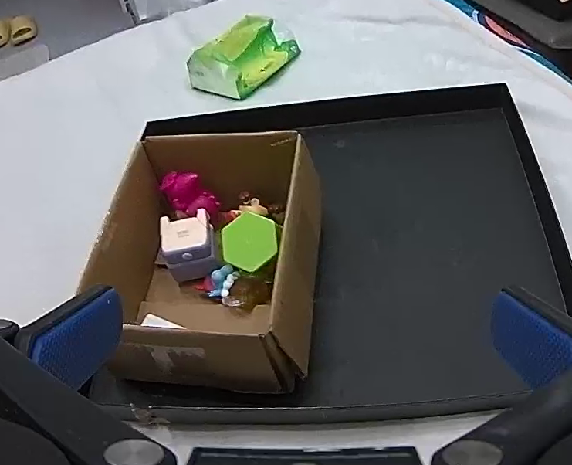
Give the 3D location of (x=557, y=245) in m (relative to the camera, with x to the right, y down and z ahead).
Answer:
(0.232, 0.016, 0.455)

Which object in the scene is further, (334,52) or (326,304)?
(334,52)

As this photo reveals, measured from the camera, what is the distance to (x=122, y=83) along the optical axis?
2.584 ft

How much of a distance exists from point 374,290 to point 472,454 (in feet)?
1.417

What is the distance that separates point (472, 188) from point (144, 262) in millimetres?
317

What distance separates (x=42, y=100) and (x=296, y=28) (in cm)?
40.1

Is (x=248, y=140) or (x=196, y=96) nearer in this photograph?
(x=248, y=140)

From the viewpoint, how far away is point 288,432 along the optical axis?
1.374 ft

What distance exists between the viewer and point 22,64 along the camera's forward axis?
181.8 centimetres

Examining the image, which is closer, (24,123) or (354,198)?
(354,198)

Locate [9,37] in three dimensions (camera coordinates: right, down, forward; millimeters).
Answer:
(-1096, -729, 1974)

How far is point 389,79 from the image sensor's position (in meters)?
0.685

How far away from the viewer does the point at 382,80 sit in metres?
0.688

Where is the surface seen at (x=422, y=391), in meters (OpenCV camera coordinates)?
(0.103, 0.123, 0.421)

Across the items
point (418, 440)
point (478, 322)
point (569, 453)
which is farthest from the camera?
point (478, 322)

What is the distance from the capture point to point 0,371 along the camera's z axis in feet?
0.246

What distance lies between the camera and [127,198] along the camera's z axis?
0.480 meters

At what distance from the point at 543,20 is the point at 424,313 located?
1.782 ft

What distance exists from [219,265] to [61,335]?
1.305 ft

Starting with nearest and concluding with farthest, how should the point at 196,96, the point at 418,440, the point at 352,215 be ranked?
the point at 418,440
the point at 352,215
the point at 196,96

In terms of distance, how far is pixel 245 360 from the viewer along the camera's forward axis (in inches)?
15.12

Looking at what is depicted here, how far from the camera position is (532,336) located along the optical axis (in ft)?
0.355

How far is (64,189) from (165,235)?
0.761 ft
